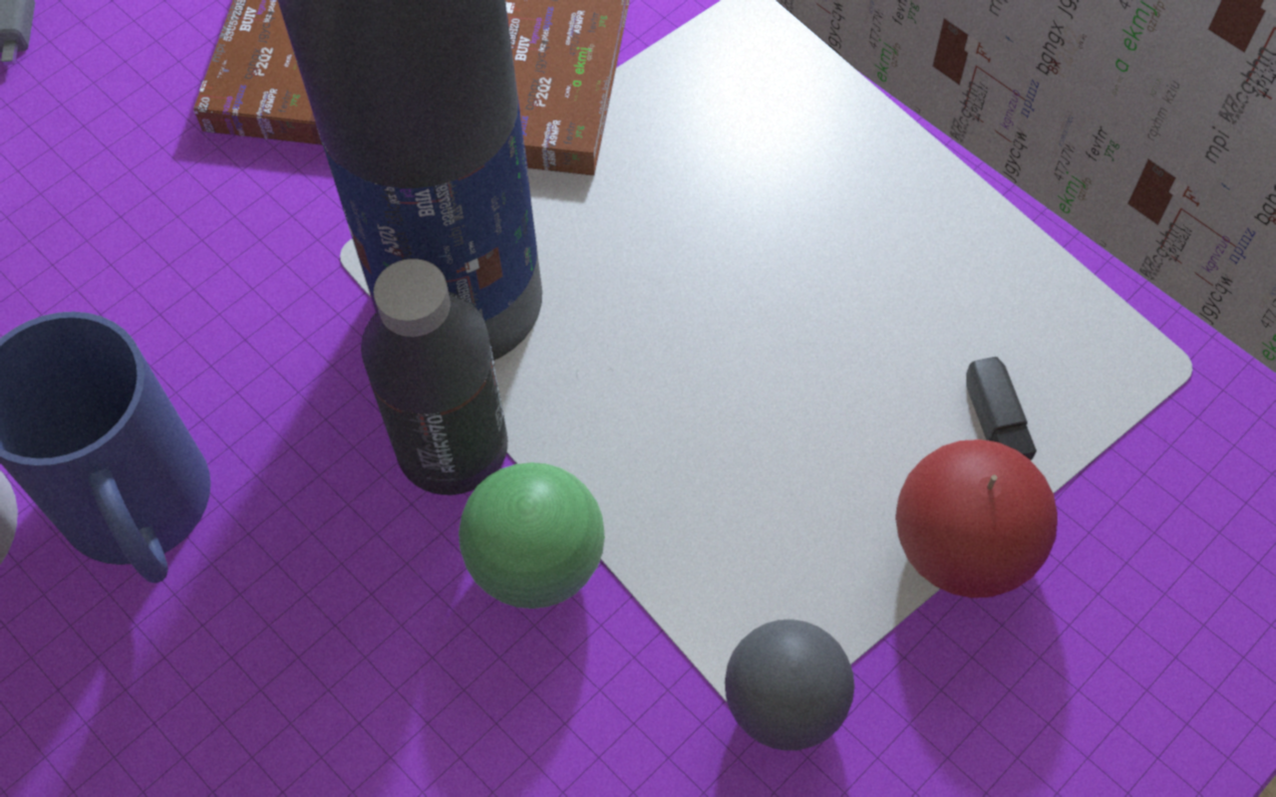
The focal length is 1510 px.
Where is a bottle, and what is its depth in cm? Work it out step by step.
Position in the image: (434, 381)
Opposite edges: (375, 396), (491, 357)
Span in pixels = √((491 - 375)² + (396 - 357)²) = 122 px
Actual span ≈ 5.4 cm
Depth = focal length × actual span / span in pixels = 1510 × 5.4 / 122 = 66.8 cm
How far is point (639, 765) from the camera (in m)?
0.678
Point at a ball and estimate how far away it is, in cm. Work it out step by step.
Position in the image: (531, 535)
Opposite edges: (523, 463), (539, 606)
Span in pixels = √((539 - 523)² + (606 - 463)²) = 144 px
Actual span ≈ 6.4 cm
Depth = focal length × actual span / span in pixels = 1510 × 6.4 / 144 = 67.1 cm
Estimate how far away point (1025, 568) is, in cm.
67.0
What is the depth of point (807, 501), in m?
0.737
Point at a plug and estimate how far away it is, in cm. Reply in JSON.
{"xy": [998, 405], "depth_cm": 73.9}
